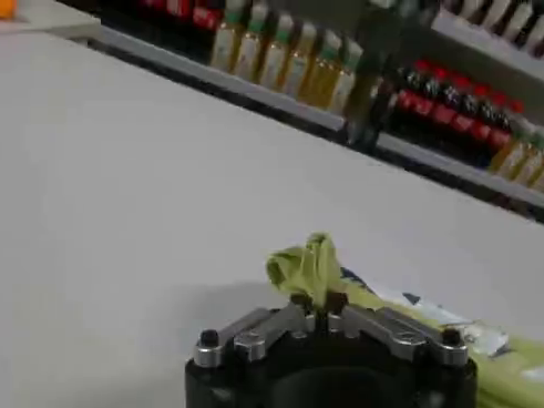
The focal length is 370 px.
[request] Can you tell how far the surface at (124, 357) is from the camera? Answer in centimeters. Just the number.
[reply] 18.8
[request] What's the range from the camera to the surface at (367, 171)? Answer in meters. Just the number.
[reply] 0.565
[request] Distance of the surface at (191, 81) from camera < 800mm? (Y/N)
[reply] N
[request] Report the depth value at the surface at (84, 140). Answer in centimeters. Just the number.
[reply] 35.5
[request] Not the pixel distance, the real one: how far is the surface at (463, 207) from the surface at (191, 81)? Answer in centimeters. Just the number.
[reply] 99.4
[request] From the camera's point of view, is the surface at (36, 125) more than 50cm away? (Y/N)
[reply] N
